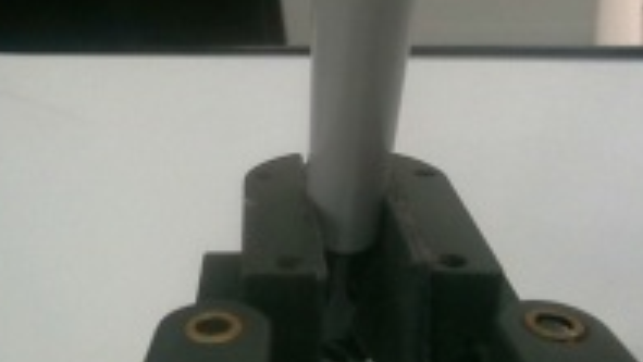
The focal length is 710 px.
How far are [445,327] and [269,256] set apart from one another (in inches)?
0.82

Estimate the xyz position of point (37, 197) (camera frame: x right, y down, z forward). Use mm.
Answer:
(-101, 6, 246)

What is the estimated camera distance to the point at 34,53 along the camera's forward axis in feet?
0.945

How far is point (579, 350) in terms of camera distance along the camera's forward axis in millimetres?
69

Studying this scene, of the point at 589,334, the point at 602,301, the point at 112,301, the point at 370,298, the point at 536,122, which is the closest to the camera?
the point at 589,334

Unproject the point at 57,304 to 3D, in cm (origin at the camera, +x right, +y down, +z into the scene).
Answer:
(-8.3, 3.9, 21.9)

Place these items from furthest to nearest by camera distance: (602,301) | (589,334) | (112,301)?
(112,301) → (602,301) → (589,334)

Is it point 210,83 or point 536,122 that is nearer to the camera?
point 536,122

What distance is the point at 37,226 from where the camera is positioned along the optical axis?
9.42 inches

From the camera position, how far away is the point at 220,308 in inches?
2.93

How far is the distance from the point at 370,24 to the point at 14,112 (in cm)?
23.3

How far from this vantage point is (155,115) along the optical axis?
235mm

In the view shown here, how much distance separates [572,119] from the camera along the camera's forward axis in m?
0.169

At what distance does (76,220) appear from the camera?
231 mm

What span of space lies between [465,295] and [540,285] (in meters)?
0.087

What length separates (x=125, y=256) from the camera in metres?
0.214

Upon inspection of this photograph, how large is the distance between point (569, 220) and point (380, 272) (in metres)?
0.081

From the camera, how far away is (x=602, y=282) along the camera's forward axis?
15.2 centimetres

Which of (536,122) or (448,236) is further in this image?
(536,122)

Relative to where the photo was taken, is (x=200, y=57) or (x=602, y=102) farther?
(x=200, y=57)

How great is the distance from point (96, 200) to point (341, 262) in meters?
0.151

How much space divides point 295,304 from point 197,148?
14.8cm

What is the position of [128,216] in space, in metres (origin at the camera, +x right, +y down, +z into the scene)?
(-0.061, 0.011, 0.221)
